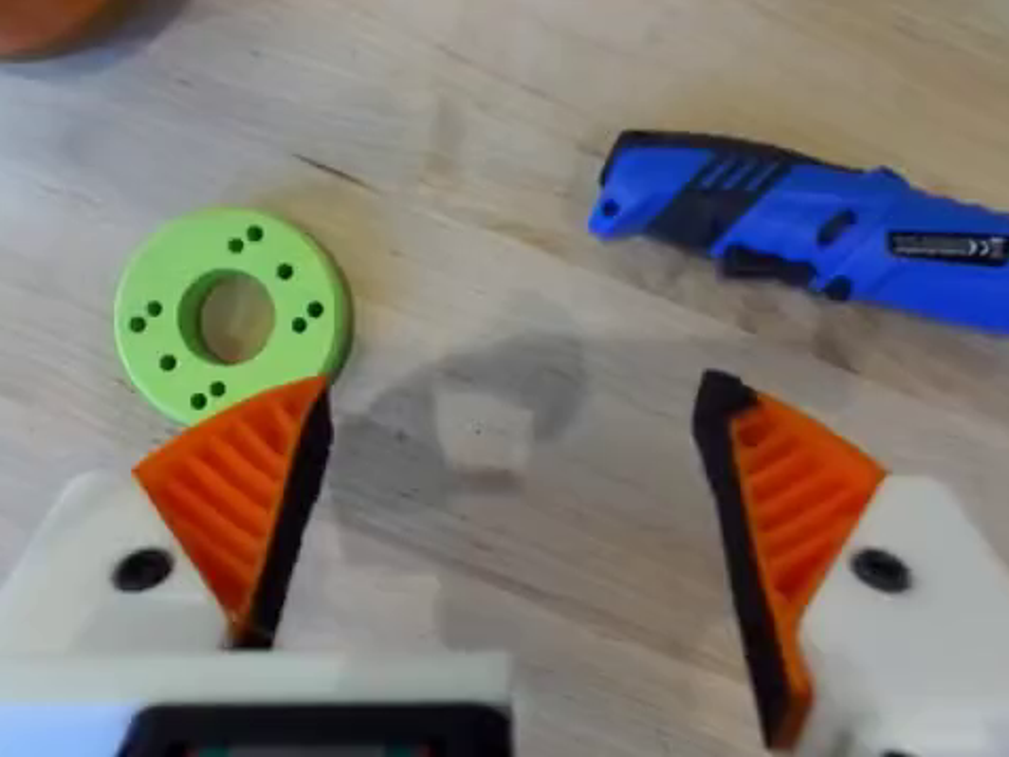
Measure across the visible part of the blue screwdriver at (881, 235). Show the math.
Physical size ~ 4.8 cm
Edges: (867, 303), (895, 175)
Apparent size = sqrt((895 - 867)**2 + (303 - 175)**2) = 131 px
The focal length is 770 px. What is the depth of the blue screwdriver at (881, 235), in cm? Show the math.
Distance from the camera = focal length * physical size / apparent size = 770 * 4.8 / 131 = 28.2 cm
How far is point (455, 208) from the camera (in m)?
0.32
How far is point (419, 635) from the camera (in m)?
0.32
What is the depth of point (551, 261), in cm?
32.3
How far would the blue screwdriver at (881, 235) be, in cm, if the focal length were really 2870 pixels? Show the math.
Distance from the camera = focal length * physical size / apparent size = 2870 * 4.8 / 131 = 105.2 cm
